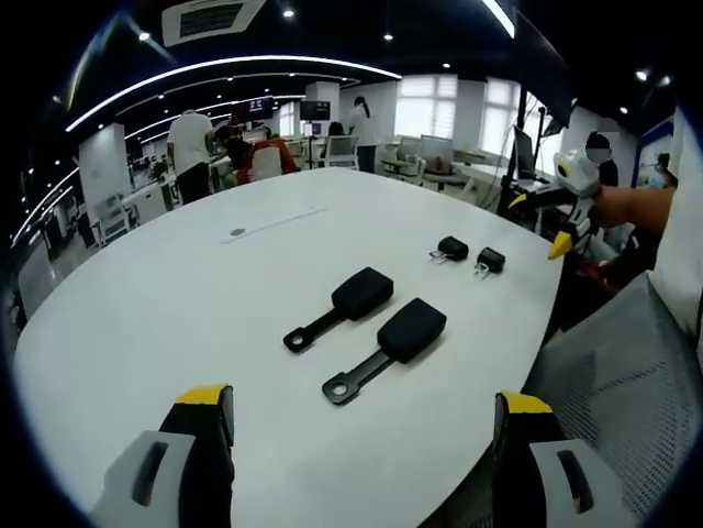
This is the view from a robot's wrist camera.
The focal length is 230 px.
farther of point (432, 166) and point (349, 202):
point (432, 166)
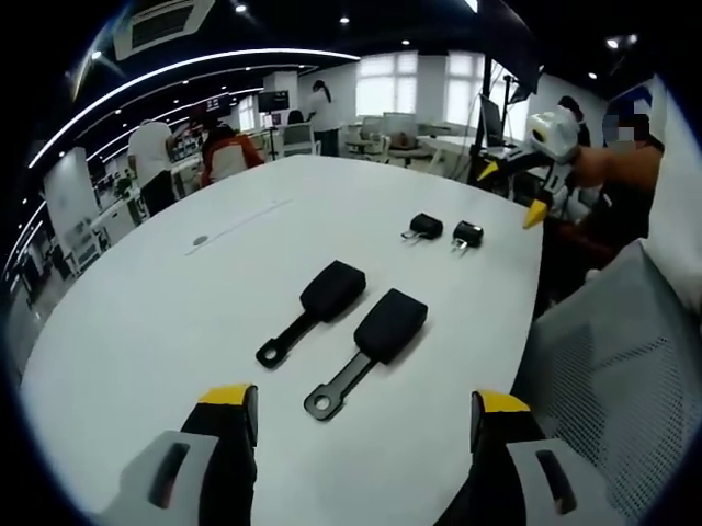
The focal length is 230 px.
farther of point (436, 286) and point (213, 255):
point (213, 255)
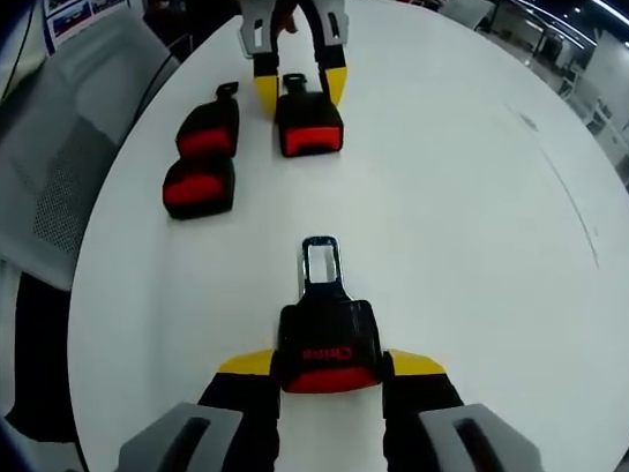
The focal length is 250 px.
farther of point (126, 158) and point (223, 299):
point (126, 158)
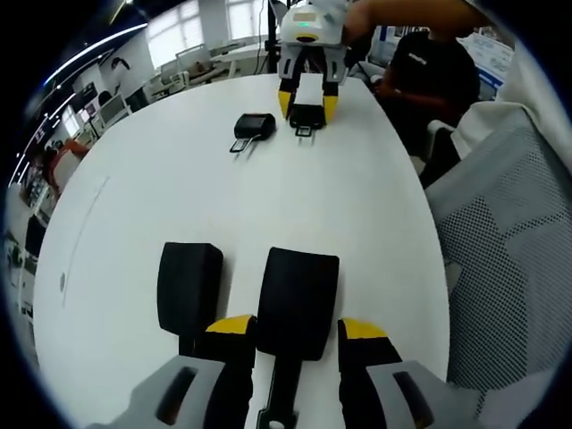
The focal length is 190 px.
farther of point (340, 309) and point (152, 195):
point (152, 195)
